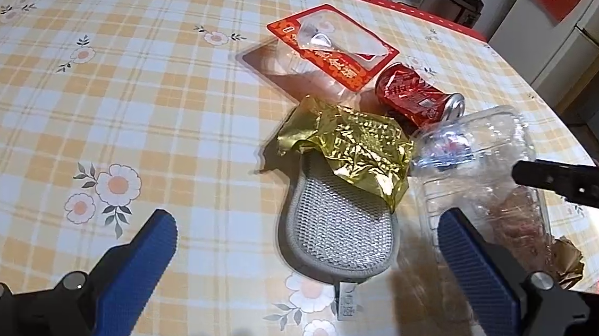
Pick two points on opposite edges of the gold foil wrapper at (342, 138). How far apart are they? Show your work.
Real span ≈ 12.1 cm
Opposite edges: (293, 111), (407, 173)
Apparent span = √((407 - 293)² + (173 - 111)²) = 130 px
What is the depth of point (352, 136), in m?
0.28
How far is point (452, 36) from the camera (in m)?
0.65
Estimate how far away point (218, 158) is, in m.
0.28
